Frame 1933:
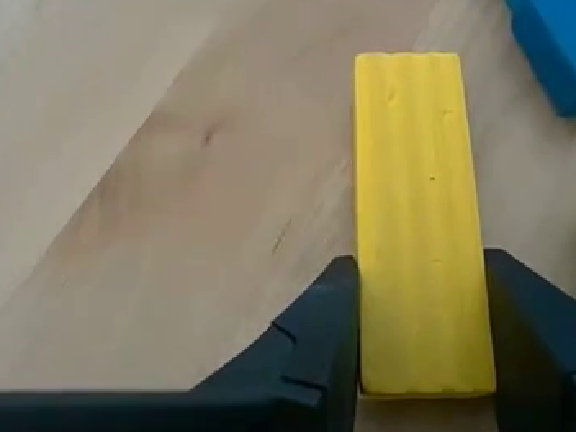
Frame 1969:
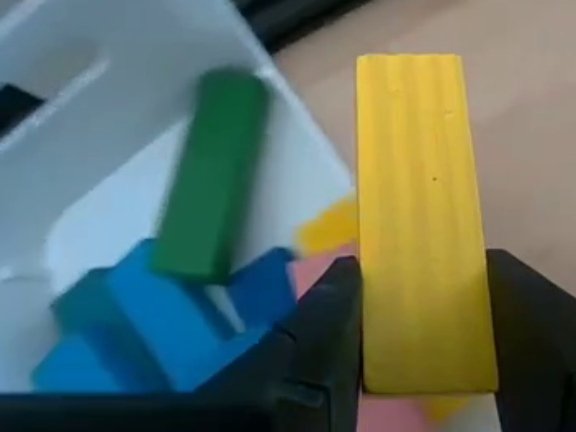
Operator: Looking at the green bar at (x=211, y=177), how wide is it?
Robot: 2.7 cm
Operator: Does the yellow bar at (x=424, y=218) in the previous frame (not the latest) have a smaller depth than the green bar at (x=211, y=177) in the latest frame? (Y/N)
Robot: Y
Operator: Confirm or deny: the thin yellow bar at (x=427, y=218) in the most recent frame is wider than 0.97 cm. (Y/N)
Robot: Y
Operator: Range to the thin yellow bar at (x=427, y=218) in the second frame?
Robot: 9.9 cm
